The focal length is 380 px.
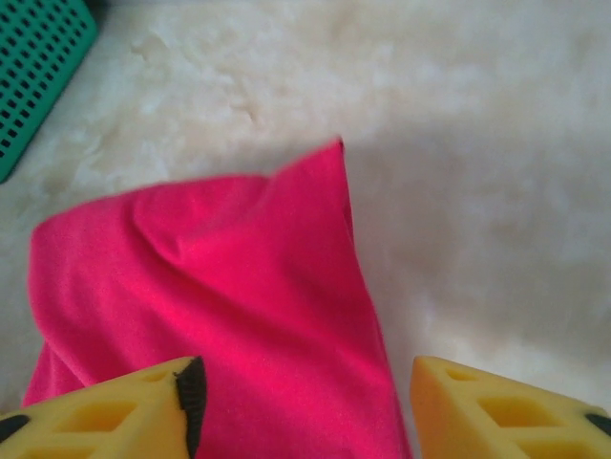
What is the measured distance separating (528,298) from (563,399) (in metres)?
0.112

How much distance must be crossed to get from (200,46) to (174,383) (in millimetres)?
315

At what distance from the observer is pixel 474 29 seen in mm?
232

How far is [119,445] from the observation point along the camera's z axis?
5.7cm

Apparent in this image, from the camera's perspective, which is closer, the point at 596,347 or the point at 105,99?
the point at 596,347

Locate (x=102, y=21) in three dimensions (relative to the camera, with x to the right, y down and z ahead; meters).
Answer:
(-0.216, -0.225, 0.394)

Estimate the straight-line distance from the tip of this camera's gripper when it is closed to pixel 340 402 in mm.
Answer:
67

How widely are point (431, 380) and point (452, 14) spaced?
247 mm

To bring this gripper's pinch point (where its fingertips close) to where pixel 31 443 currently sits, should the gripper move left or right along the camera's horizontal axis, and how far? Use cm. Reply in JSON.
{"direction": "left", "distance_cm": 4.3}

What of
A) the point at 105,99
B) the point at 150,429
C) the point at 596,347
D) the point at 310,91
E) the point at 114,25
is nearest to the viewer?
the point at 150,429

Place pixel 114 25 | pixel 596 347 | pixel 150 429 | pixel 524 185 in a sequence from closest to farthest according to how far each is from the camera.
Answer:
pixel 150 429
pixel 596 347
pixel 524 185
pixel 114 25

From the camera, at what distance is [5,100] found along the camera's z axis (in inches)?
12.49

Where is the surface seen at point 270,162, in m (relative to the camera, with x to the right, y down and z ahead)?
(-0.023, -0.047, 0.246)

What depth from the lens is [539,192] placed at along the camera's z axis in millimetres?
183

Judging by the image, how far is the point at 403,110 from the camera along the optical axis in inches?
8.93

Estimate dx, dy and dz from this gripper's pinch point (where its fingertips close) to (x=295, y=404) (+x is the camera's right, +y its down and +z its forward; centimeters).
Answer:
(-0.5, 3.4, 5.9)

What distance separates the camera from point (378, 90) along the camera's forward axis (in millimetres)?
239

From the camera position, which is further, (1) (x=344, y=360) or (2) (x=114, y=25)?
(2) (x=114, y=25)

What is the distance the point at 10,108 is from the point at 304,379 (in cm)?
35.0

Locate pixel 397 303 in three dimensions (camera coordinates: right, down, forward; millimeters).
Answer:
(45, 34, 185)

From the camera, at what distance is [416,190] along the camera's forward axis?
0.205 meters

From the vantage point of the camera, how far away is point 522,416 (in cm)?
7.0

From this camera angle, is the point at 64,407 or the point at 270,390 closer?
the point at 64,407

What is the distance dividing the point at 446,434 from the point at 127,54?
404mm

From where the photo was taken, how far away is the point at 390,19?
0.847 ft

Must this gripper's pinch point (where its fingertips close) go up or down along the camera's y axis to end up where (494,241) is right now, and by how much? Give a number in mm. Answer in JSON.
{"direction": "up", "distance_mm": 32}

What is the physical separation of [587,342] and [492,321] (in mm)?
36
